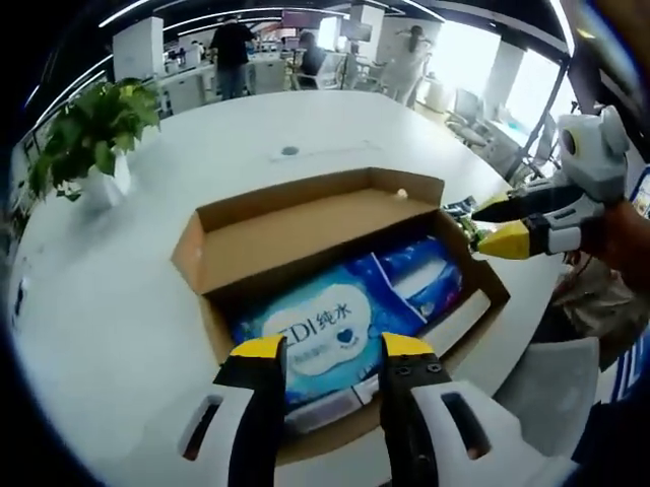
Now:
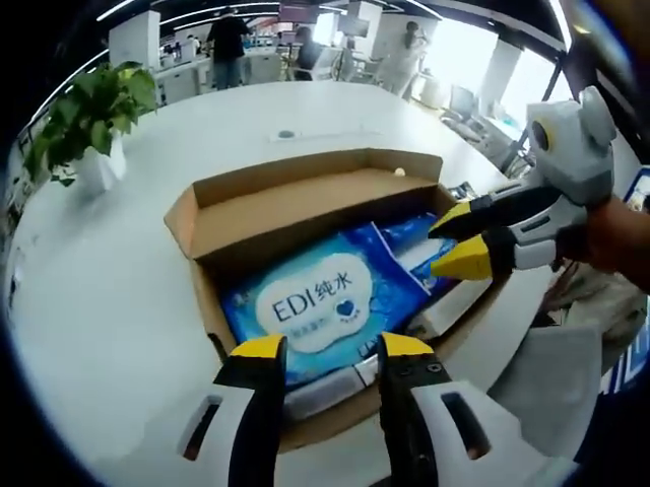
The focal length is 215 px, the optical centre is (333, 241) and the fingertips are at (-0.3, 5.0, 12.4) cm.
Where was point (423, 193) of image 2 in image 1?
[423, 218]
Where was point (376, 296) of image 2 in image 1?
[374, 324]
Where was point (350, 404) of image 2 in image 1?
[349, 421]
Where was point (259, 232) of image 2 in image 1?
[264, 268]
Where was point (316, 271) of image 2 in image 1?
[317, 302]
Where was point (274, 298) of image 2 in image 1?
[279, 327]
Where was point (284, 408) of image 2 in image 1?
[287, 422]
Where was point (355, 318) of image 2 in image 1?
[354, 344]
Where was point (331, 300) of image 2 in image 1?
[331, 328]
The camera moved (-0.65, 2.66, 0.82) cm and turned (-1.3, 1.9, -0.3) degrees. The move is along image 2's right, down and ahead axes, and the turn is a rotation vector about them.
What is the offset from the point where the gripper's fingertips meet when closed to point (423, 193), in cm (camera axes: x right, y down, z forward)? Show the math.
Same point in image 1: (423, 218)
Lens distortion: too large to triangulate
Depth ≈ 25.0 cm
Right of the camera ≈ 11.3 cm
Down from the camera ≈ -6.1 cm
Offset = (right, down, depth) - fingertips = (11.3, -6.1, 25.0) - (-0.3, 5.0, 12.4) = (11.6, -11.1, 12.6) cm
Would the fingertips close on that exact spot? no
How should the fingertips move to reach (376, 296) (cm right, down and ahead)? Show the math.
Same point in image 1: (374, 324)
Lens distortion: too large to triangulate
Depth ≈ 19.3 cm
Right of the camera ≈ 4.0 cm
Down from the camera ≈ 5.1 cm
Offset = (right, down, depth) - fingertips = (4.0, 5.1, 19.3) - (-0.3, 5.0, 12.4) = (4.3, 0.1, 6.9) cm
Would the fingertips close on that exact spot? no
